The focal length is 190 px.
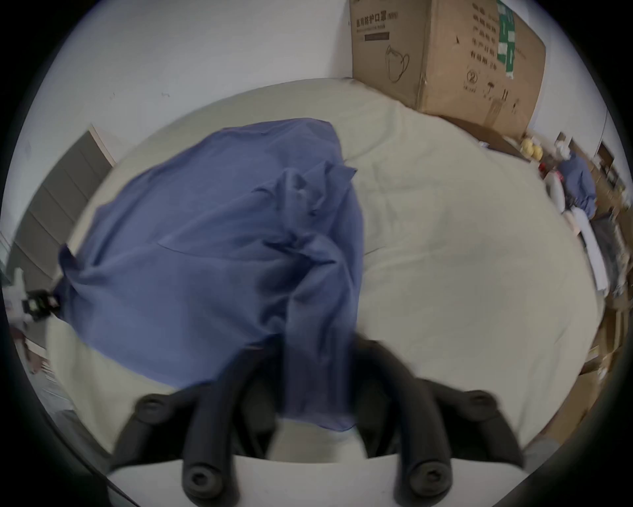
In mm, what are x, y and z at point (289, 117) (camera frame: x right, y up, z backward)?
(-54, 269, -305)

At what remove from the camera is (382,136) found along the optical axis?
240 millimetres

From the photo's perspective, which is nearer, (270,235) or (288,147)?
(270,235)

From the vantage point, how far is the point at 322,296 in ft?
0.518

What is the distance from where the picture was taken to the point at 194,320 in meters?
0.164

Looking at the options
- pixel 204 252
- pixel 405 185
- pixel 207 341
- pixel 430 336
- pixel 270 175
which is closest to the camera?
pixel 430 336

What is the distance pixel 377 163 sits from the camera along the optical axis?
203 millimetres

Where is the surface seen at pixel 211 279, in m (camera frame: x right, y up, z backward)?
(-0.117, -0.029, -0.187)

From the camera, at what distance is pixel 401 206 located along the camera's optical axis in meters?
0.168

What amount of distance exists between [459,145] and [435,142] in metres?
0.060

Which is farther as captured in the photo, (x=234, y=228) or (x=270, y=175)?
(x=270, y=175)

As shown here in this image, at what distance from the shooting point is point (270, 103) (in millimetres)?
391

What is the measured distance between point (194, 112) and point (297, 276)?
0.965 metres

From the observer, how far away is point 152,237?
0.232 metres

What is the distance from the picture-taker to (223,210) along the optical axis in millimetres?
225

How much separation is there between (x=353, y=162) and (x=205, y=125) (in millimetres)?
456

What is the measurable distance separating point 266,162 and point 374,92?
457 mm

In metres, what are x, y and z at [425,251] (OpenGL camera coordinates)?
(0.092, 0.002, -0.142)

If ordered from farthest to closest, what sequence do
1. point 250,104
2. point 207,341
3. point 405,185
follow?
point 250,104
point 405,185
point 207,341

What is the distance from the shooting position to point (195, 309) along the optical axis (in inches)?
6.70

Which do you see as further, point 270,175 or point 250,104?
point 250,104

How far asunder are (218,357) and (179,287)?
10.1 cm
